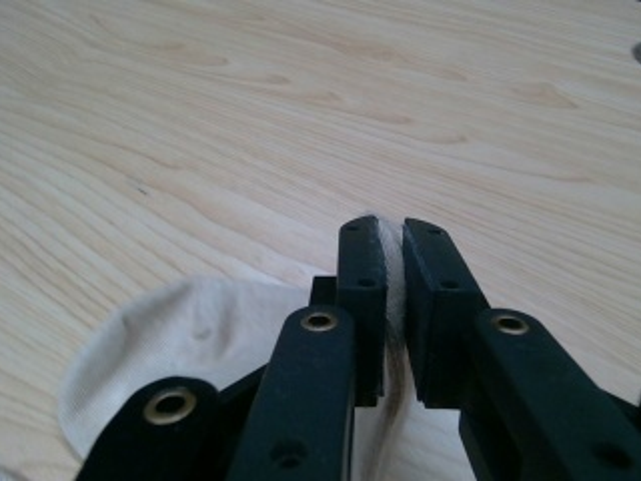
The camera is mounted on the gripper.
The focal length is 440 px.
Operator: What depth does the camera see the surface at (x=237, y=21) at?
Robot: about 33.3 cm
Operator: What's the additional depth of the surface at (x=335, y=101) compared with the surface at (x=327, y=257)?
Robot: about 7.4 cm
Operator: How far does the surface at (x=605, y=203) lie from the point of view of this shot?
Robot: about 19.6 cm
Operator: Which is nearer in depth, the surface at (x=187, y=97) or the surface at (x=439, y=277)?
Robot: the surface at (x=439, y=277)
